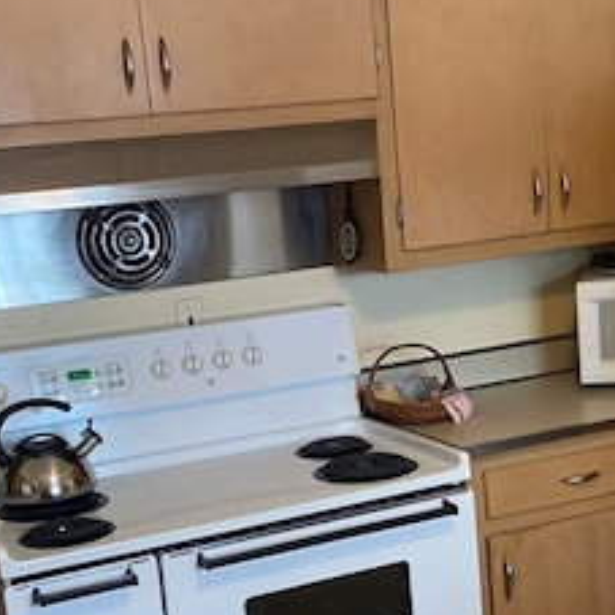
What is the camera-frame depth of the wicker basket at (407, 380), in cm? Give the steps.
Edges: (357, 397), (468, 397)
Physical size across the view ≈ 28.0 cm
Apparent size = 468 - 357 = 111 px
Focal length ≈ 1270 px
Depth = focal length · physical size / apparent size = 1270 · 28.0 / 111 = 320.4 cm
